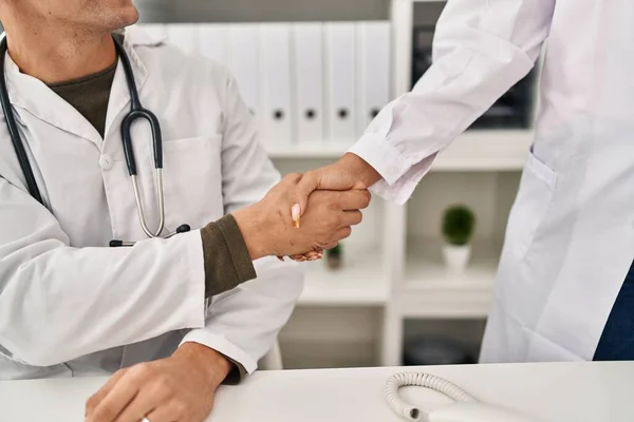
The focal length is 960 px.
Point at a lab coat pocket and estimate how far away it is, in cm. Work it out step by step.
Location: (529, 206)
Edge pixels: (515, 255), (542, 162)
Size in pixels = √((542 - 515)² + (255 - 162)²) = 97 px
Physical size ≈ 15.8 cm
Depth = focal length · physical size / size in pixels = 960 · 15.8 / 97 = 156.4 cm
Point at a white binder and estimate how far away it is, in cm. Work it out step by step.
Location: (308, 81)
Edge pixels: (306, 23), (310, 144)
Size in pixels = √((310 - 306)² + (144 - 23)²) = 121 px
Physical size ≈ 27.8 cm
Depth = focal length · physical size / size in pixels = 960 · 27.8 / 121 = 220.6 cm
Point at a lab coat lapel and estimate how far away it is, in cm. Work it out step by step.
Location: (123, 83)
Edge pixels: (107, 138), (137, 31)
Size in pixels = √((137 - 107)² + (138 - 31)²) = 111 px
Physical size ≈ 17.8 cm
Depth = focal length · physical size / size in pixels = 960 · 17.8 / 111 = 153.9 cm
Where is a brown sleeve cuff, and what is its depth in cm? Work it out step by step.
Location: (225, 256)
Edge pixels: (223, 217), (227, 290)
Size in pixels = √((227 - 223)² + (290 - 217)²) = 73 px
Physical size ≈ 10.6 cm
Depth = focal length · physical size / size in pixels = 960 · 10.6 / 73 = 139.4 cm
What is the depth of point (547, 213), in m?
1.53
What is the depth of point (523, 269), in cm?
158.0
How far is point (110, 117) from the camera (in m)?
1.51
